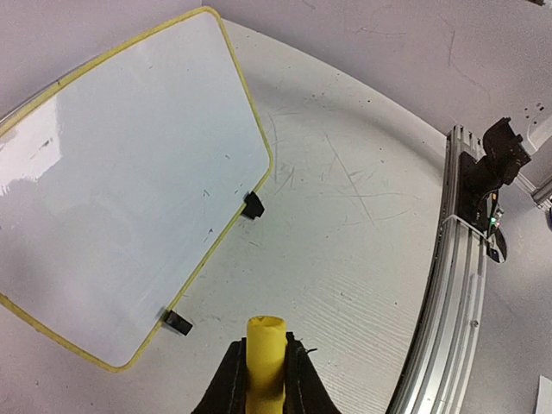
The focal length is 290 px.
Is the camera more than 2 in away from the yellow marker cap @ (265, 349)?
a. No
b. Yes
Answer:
b
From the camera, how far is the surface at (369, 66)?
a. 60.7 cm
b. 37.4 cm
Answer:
a
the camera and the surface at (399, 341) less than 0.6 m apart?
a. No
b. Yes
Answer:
b
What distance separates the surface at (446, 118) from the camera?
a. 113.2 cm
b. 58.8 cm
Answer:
b
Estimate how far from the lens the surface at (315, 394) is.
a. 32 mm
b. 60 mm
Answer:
b
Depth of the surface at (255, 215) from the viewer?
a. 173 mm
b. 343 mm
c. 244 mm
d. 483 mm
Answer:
b
